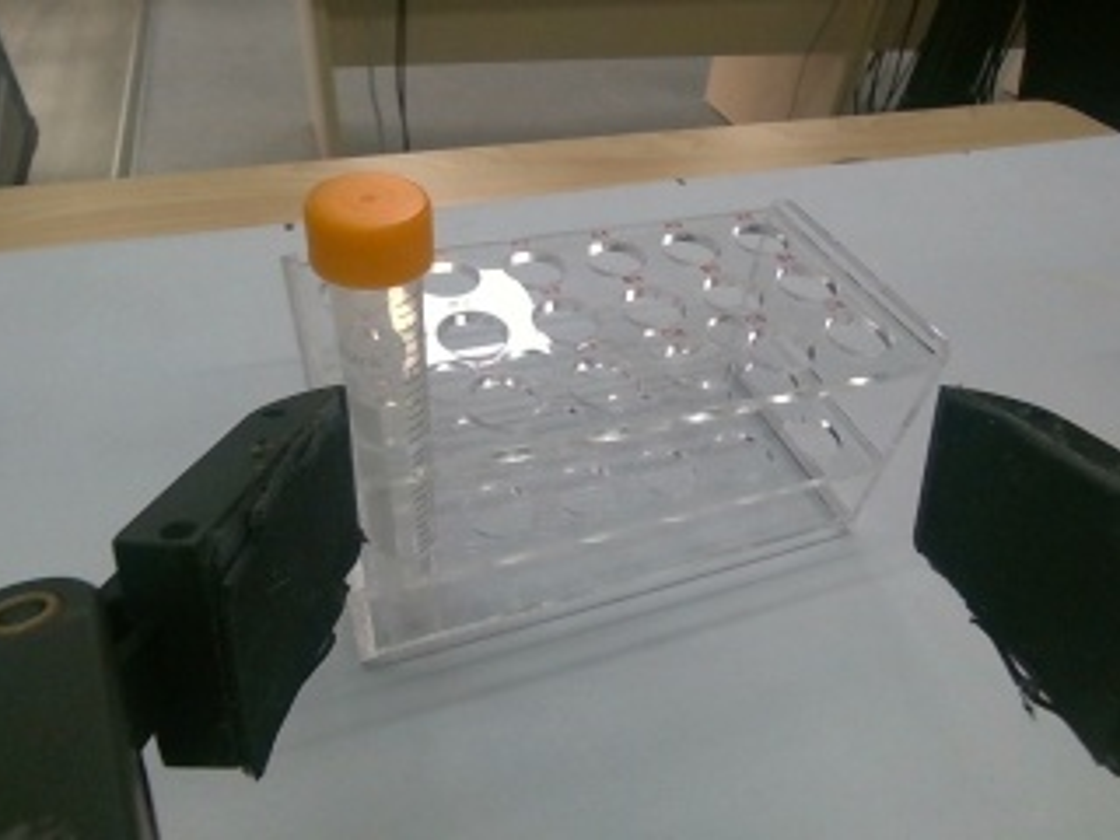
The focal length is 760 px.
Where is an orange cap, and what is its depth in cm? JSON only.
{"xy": [365, 211], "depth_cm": 12.1}
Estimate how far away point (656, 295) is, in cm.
20.3
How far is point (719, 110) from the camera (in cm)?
222.6
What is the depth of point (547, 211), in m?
0.368
